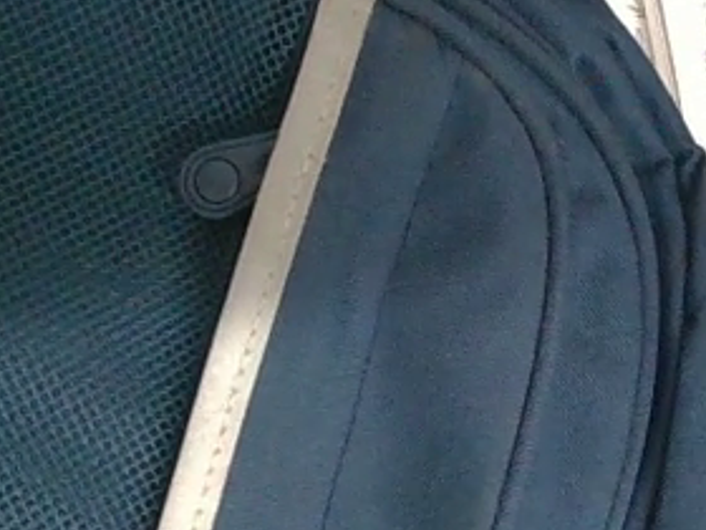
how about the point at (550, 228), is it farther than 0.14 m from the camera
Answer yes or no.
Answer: Yes
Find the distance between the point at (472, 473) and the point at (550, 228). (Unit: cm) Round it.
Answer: Approximately 6 cm
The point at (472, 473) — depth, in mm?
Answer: Approximately 204 mm
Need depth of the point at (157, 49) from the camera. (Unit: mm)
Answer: Approximately 197 mm
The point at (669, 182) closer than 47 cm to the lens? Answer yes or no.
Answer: Yes
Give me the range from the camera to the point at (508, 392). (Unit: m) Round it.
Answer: Approximately 0.21 m
